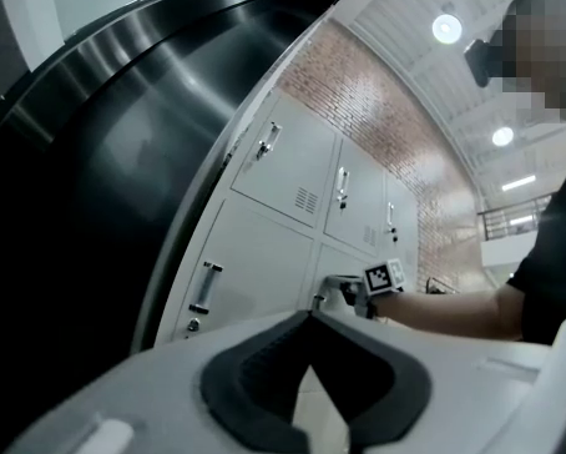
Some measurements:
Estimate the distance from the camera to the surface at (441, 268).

174.8 centimetres

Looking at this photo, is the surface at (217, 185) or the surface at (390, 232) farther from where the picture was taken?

the surface at (390, 232)

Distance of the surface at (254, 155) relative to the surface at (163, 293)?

39.3 centimetres

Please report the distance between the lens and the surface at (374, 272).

39.5 centimetres

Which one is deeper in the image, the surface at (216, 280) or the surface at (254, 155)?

the surface at (254, 155)

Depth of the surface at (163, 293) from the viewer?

33.7 centimetres

